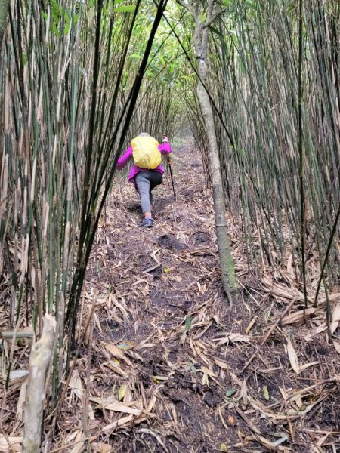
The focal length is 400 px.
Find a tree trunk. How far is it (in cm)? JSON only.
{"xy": [218, 196], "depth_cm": 385.1}
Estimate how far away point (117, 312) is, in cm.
384.9
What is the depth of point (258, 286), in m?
3.93
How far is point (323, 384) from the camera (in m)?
3.20
